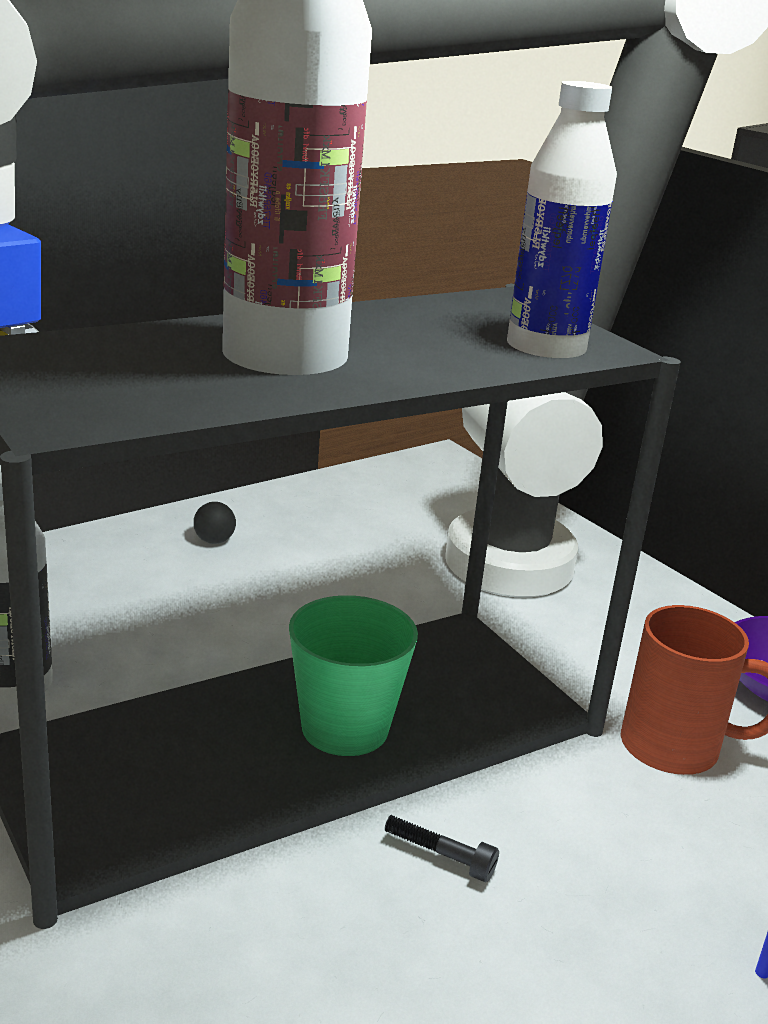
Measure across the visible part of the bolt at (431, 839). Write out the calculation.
Real size ~ 7.7 cm
Edge pixels: (386, 821), (495, 866)
Size in the image = sqrt((495 - 386)**2 + (866 - 821)**2) = 118 px
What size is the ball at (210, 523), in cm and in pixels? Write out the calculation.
Real size ~ 3.9 cm
Edge pixels: (193, 523), (235, 523)
Size in the image = 235 - 193 = 42 px
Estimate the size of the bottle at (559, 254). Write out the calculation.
Real size ~ 16.5 cm
Edge pixels: (542, 356), (588, 82)
Size in the image = sqrt((588 - 542)**2 + (356 - 82)**2) = 278 px
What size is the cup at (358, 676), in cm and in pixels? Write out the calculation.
Real size ~ 11.3 cm
Edge pixels: (348, 595), (368, 752)
Size in the image = sqrt((368 - 348)**2 + (752 - 595)**2) = 158 px
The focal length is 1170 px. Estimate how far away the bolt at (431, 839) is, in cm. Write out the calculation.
Distance from the camera = focal length * real size / size in the image = 1170 * 7.7 / 118 = 76.3 cm
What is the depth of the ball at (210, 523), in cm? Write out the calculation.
Distance from the camera = focal length * real size / size in the image = 1170 * 3.9 / 42 = 108.6 cm
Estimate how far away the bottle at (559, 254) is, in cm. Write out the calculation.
Distance from the camera = focal length * real size / size in the image = 1170 * 16.5 / 278 = 69.4 cm
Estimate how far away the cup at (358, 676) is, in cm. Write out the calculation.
Distance from the camera = focal length * real size / size in the image = 1170 * 11.3 / 158 = 83.7 cm
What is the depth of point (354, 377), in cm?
68.5
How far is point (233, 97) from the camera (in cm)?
62.8
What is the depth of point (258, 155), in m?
0.627
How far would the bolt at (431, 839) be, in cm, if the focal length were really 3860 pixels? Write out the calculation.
Distance from the camera = focal length * real size / size in the image = 3860 * 7.7 / 118 = 251.9 cm
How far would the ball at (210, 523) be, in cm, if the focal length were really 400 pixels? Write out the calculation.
Distance from the camera = focal length * real size / size in the image = 400 * 3.9 / 42 = 37.1 cm
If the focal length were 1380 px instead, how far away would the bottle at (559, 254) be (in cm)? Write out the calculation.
Distance from the camera = focal length * real size / size in the image = 1380 * 16.5 / 278 = 81.9 cm
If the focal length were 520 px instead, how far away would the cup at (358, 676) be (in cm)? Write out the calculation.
Distance from the camera = focal length * real size / size in the image = 520 * 11.3 / 158 = 37.2 cm
